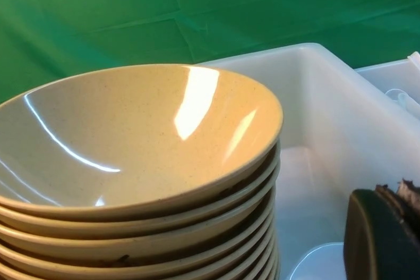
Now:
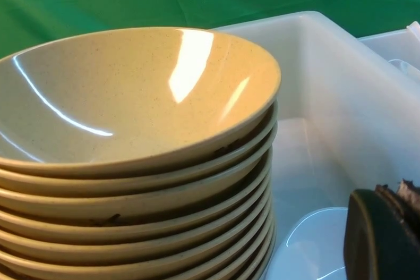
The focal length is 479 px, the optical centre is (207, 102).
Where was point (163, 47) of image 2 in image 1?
[169, 83]
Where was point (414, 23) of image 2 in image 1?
[415, 53]
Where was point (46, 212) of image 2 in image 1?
[59, 253]
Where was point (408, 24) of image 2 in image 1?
[408, 54]
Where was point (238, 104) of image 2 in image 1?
[242, 141]
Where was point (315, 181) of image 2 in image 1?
[319, 212]
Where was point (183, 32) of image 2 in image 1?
[189, 69]
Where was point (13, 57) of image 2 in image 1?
[24, 95]
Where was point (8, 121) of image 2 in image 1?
[19, 159]
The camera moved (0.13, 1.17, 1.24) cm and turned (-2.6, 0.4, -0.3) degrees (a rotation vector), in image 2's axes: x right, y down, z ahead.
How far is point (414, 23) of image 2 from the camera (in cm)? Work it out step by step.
Same point in image 1: (415, 53)
Lens distortion: small
Corrected for the turn = (415, 53) rotated by (2.6, -0.4, 0.3) degrees = (413, 32)
Shift in y = 32 - 23 = 9 px, too small to triangulate
Depth by eye ≈ 69.3 cm
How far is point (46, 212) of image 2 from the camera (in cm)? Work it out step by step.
Same point in image 1: (59, 253)
Lens distortion: small
Corrected for the turn = (59, 253) rotated by (2.6, -0.4, 0.3) degrees = (57, 229)
Shift in y = 229 - 212 = 17 px
Pixels from centre = 229 - 102 = 127 px
Depth = (focal length × move down - pixels from centre × move ahead) / shift = (479 × 1.17 - 127 × 1.24) / 17 = (560.43 - 157.48) / 17 = 402.95 / 17 = 23.7 cm
